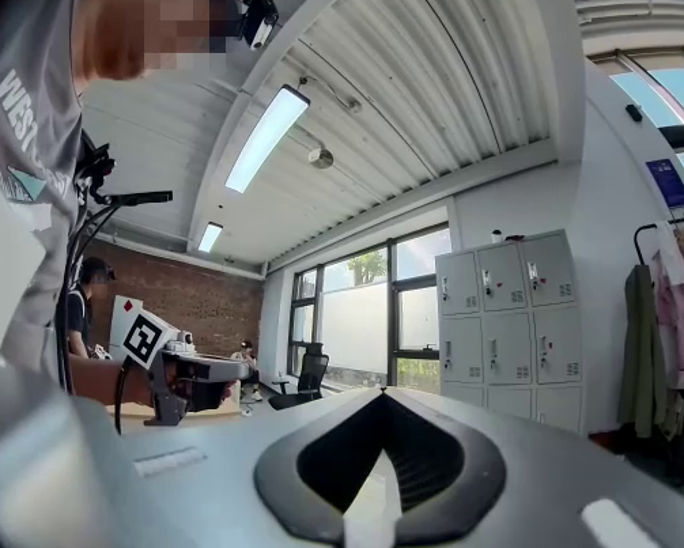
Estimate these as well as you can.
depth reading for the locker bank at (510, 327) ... 0.93 m.
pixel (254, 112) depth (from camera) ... 1.47 m.
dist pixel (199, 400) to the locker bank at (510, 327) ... 1.38 m.
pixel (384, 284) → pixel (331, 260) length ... 1.37 m.
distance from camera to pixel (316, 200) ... 2.64 m.
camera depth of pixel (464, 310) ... 1.17 m.
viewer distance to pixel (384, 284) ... 2.83 m.
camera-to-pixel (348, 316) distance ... 3.26 m.
